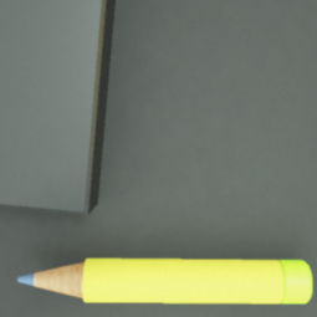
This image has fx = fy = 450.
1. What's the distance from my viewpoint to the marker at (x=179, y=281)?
16.5cm
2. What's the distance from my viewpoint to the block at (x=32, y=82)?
14.8cm
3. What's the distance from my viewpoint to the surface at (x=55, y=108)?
14.9cm
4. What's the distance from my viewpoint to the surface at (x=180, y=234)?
18.0cm
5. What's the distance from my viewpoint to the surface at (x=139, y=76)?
17.7cm
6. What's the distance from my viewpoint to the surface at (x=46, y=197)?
15.0cm
